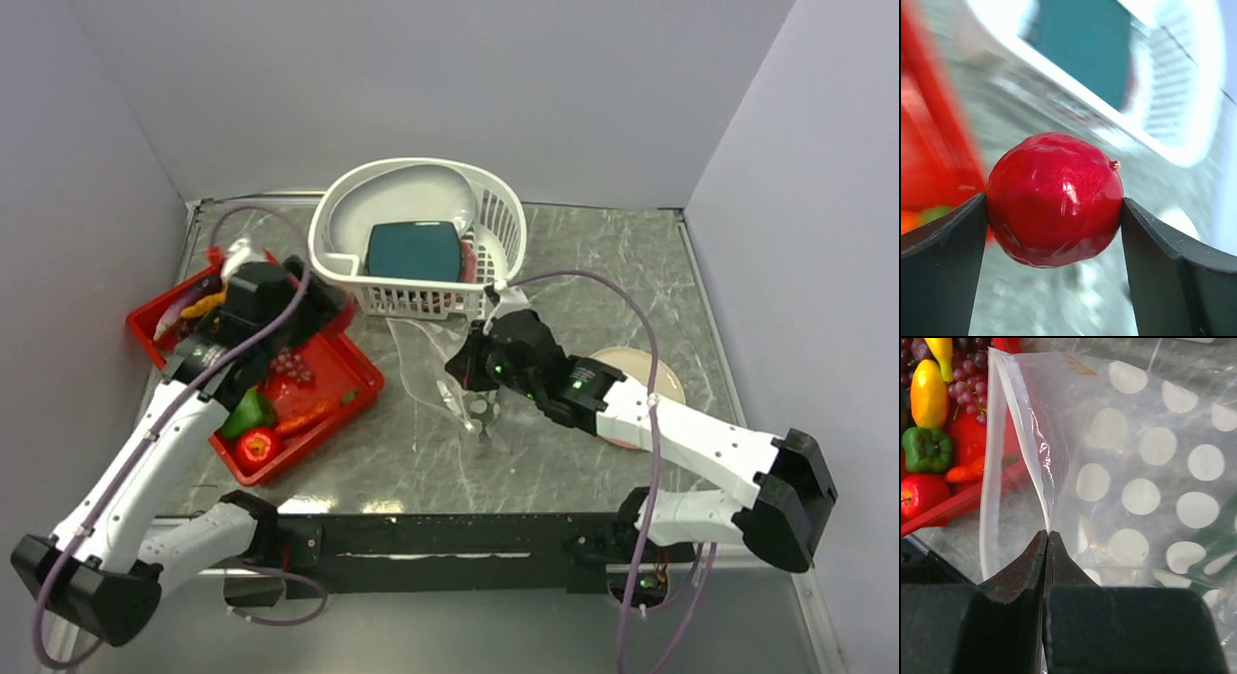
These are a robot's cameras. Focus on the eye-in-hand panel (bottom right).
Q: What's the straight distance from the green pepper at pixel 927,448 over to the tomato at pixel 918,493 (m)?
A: about 0.070 metres
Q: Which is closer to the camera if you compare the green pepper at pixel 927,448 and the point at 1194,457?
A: the point at 1194,457
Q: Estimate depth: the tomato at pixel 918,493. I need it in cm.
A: about 39.7 centimetres
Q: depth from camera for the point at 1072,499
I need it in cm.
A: about 30.3 centimetres
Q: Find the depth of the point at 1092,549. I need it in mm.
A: about 308 millimetres
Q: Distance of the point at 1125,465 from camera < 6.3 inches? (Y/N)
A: N
